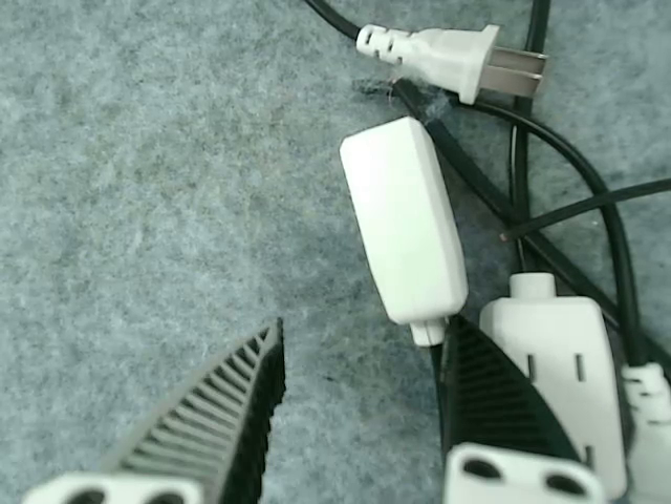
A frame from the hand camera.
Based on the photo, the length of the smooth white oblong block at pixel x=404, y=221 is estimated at 59 mm.
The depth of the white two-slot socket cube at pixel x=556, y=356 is 121 mm.
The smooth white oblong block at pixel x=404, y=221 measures 24 mm across.
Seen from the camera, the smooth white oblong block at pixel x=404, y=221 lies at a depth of 116 mm.
